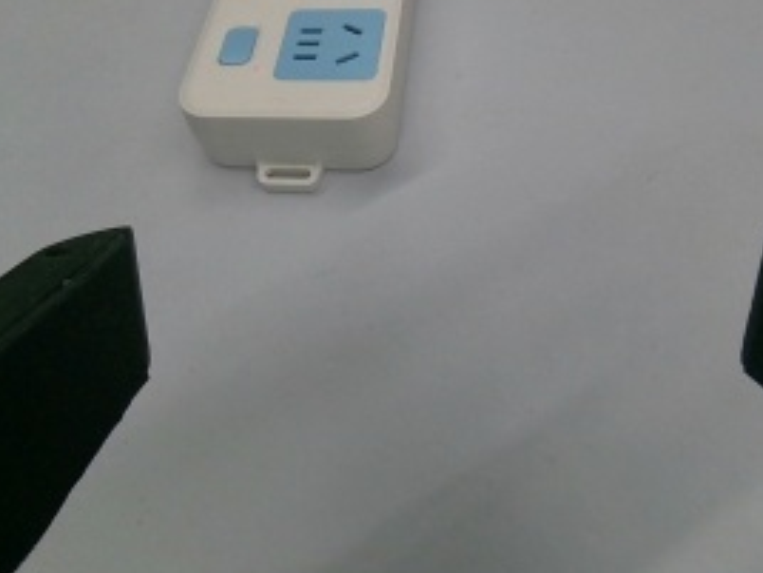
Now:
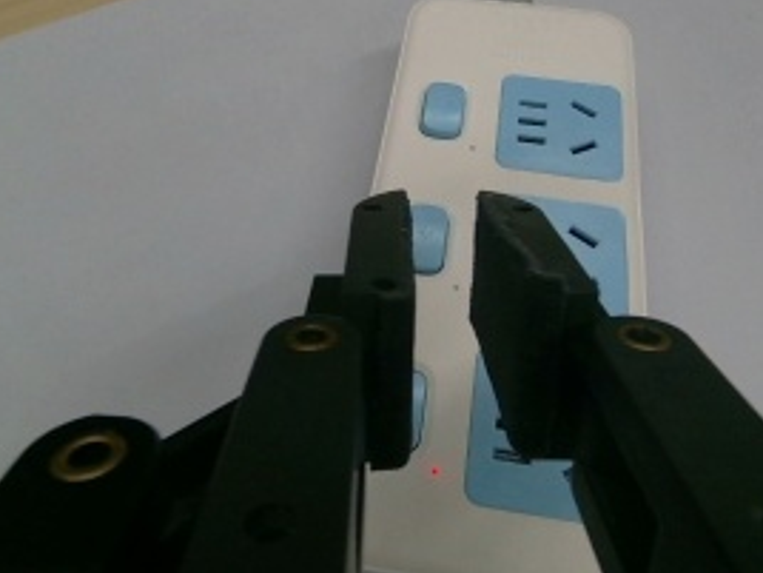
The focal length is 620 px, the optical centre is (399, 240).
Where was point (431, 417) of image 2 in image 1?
[258, 46]
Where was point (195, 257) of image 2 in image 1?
[131, 30]
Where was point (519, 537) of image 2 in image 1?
[304, 91]
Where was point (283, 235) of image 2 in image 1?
[191, 11]
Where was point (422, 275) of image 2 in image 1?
out of view
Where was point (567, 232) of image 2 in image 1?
out of view
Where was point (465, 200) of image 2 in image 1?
out of view
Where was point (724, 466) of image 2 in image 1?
on the gripper
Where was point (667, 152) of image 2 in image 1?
out of view
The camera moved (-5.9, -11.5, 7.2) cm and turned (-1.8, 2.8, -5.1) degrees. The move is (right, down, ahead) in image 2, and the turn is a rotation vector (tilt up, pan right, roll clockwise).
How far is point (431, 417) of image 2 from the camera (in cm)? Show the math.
Same point in image 1: (258, 46)
Lens distortion: small
Without the rotation = (258, 46) rotated by (1.8, -2.8, 5.1) degrees = (243, 9)
Shift in y = 9 - 417 = -408 px
Pixels from centre = 9 - 240 = -231 px
Depth = (focal length · move down - pixels from centre · move ahead) / shift = (620 · (-11.5) - (-231) · 7.2) / (-408) = (-7130 - (-1663.2)) / (-408) = -5466.8 / (-408) = 13.4 cm
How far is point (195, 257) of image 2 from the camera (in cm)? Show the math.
Same point in image 1: (131, 30)
Lens distortion: small
Without the rotation = (131, 30) rotated by (1.8, -2.8, 5.1) degrees = (112, -22)
Shift in y = -22 - 257 = -279 px
Pixels from centre = -22 - 240 = -262 px
Depth = (focal length · move down - pixels from centre · move ahead) / shift = (620 · (-11.5) - (-262) · 7.2) / (-279) = (-7130 - (-1886.4)) / (-279) = -5243.6 / (-279) = 18.8 cm
